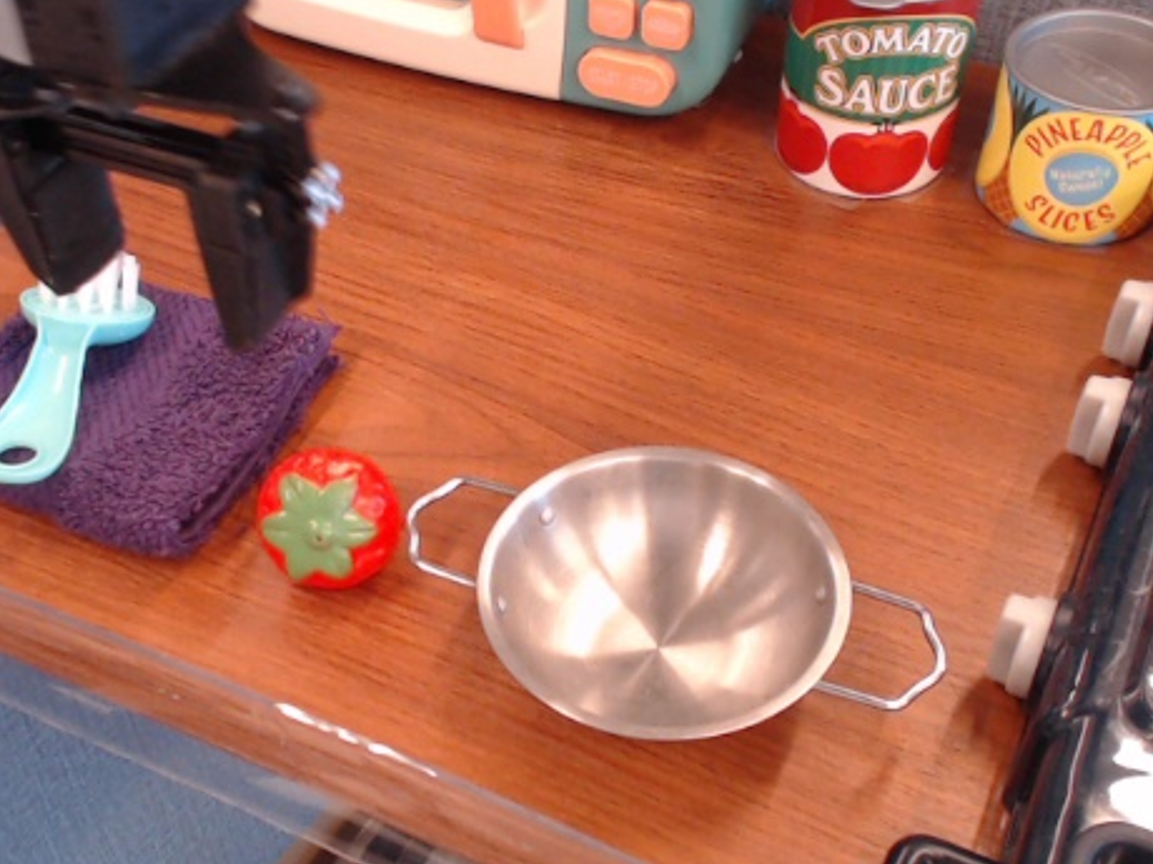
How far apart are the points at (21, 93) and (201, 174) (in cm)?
5.6
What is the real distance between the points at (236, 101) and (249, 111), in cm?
0.3
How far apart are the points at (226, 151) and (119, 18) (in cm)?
3.4
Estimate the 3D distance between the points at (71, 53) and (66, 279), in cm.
7.3
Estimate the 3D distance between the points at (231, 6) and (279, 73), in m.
0.032
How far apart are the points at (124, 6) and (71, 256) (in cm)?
8.6
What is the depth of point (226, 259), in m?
0.334
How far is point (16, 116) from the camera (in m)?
0.346
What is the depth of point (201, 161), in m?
0.331
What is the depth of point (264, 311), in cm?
34.8
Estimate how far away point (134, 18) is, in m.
0.311
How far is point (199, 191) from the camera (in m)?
0.323
